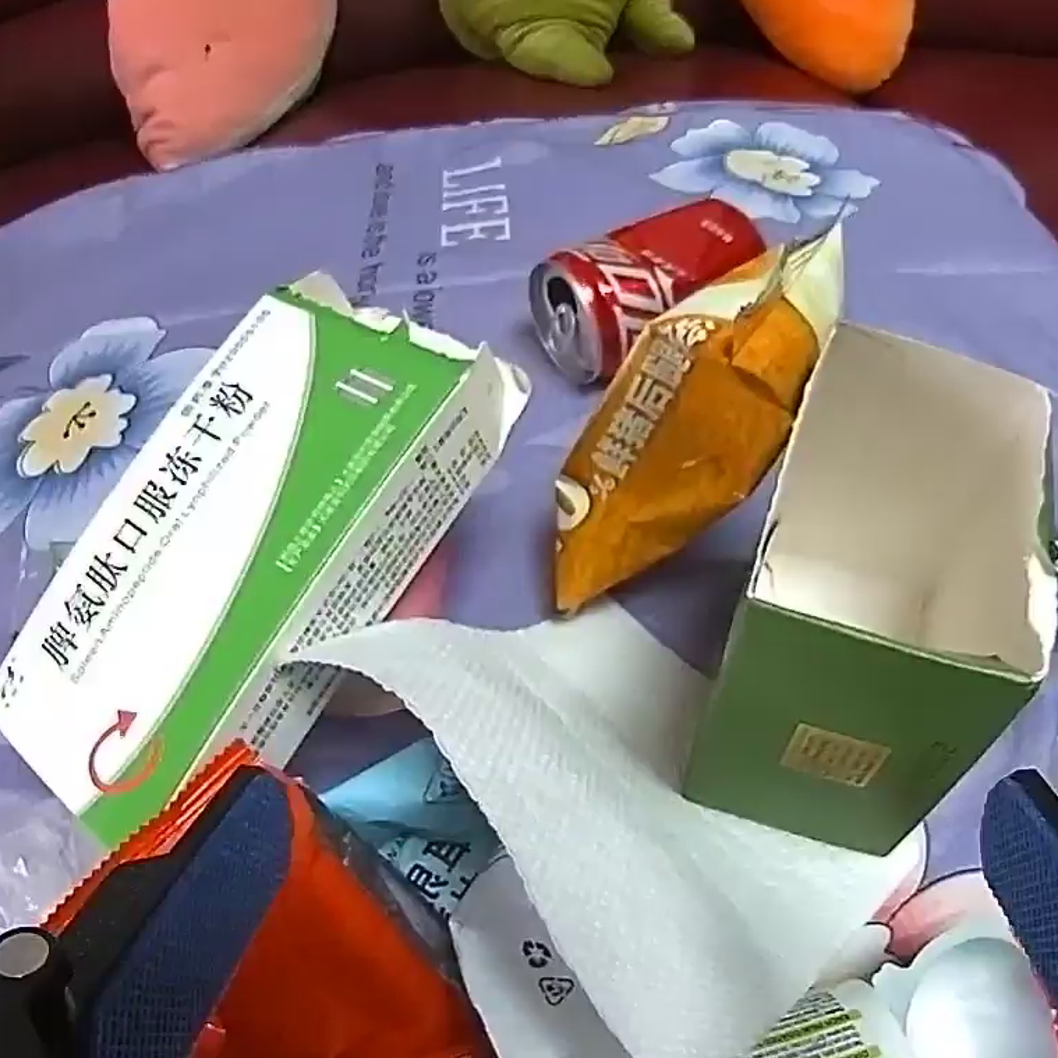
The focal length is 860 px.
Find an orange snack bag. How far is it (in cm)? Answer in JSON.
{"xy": [699, 435], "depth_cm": 22.6}
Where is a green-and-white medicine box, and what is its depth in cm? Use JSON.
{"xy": [236, 555], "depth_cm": 19.1}
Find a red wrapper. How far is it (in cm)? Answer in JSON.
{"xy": [318, 976], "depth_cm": 16.8}
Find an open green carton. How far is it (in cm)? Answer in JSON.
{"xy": [877, 639], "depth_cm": 15.8}
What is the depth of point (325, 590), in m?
0.192
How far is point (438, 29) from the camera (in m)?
0.826
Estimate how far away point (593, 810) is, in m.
0.174
